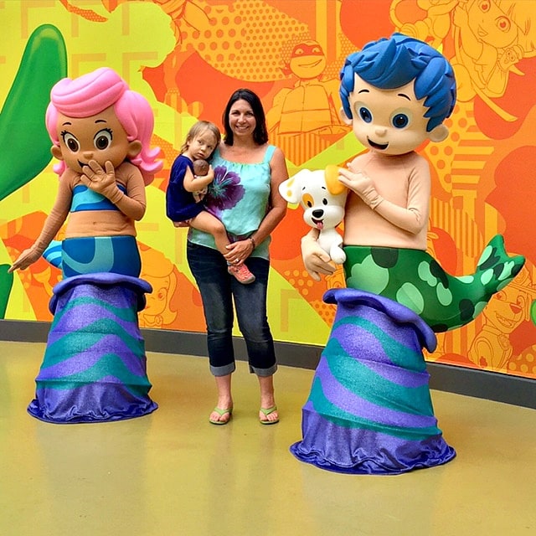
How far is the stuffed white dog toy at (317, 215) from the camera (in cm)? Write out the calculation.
Edge pixels: (282, 182), (344, 263)
Physical span ≈ 37.8 cm
Span in the image = √((344 − 282)² + (263 − 182)²) = 102 px
Focal length ≈ 750 px
Distance = focal length × physical span / span in the image = 750 × 37.8 / 102 = 277.9 cm
